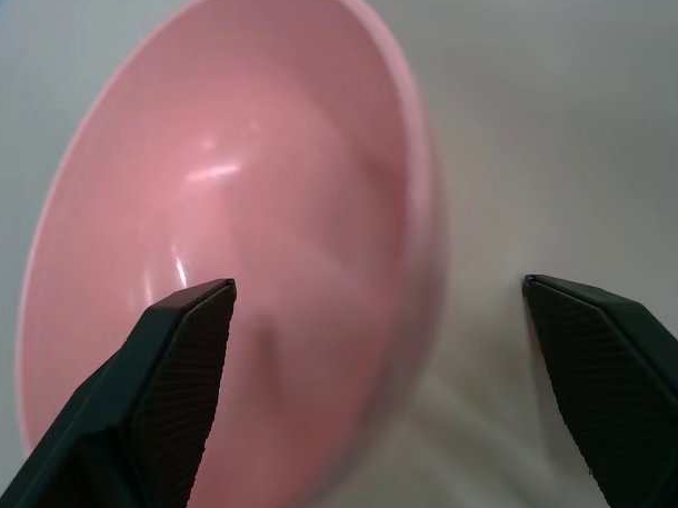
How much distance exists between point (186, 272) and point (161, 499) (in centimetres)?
10.8

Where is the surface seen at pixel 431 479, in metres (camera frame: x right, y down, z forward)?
(0.021, 0.051, 0.099)

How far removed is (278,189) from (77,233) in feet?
0.271

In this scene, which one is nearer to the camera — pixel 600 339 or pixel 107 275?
pixel 600 339

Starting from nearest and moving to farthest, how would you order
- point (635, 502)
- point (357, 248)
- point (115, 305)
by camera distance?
point (635, 502) → point (357, 248) → point (115, 305)

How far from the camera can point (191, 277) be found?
161 millimetres

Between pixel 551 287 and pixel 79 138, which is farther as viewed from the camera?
pixel 79 138

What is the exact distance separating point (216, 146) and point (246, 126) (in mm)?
15

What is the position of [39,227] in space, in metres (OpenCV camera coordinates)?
(-0.113, -0.010, 0.163)

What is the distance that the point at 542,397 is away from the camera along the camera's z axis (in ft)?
0.314

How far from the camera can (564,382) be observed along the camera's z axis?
84 millimetres

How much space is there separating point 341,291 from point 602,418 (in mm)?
69

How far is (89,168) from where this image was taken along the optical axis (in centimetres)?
16.5

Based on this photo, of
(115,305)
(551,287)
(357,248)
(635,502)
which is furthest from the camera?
(115,305)

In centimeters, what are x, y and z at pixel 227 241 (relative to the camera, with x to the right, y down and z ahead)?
(-4.0, -0.4, 15.8)

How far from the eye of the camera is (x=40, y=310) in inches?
6.05

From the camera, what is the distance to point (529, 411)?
96 millimetres

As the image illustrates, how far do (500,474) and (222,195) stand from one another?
0.125m

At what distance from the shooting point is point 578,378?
80mm

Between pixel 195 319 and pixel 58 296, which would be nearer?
pixel 195 319

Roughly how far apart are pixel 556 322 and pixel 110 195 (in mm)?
158

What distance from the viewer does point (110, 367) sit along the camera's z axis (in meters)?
0.063

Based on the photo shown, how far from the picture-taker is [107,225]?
6.64 inches
